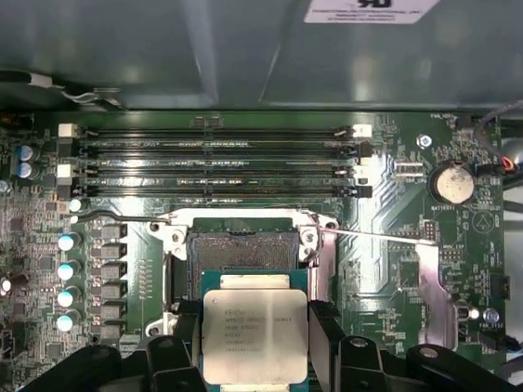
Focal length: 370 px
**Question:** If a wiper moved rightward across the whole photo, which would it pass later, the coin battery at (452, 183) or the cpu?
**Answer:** the coin battery

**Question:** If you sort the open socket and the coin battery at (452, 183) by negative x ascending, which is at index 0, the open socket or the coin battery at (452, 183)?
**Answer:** the coin battery

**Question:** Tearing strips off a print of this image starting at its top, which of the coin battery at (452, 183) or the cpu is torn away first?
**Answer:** the coin battery

